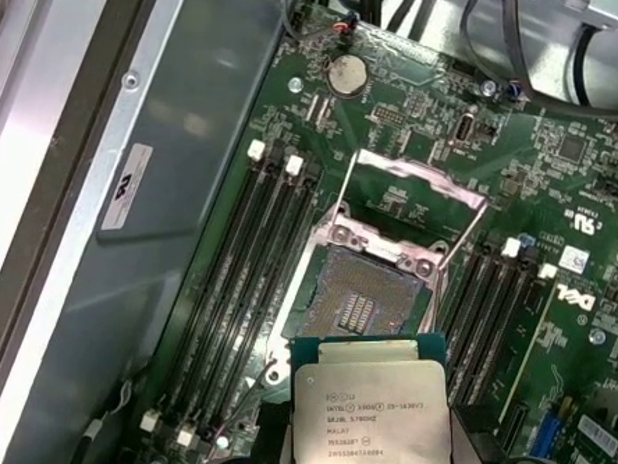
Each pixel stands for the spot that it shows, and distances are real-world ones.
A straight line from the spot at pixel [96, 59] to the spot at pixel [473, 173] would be 0.198m long.
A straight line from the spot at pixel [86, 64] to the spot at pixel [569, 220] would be 0.239m long.
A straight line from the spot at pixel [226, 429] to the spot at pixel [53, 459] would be 0.091m long.
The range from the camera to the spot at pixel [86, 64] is 0.144m.
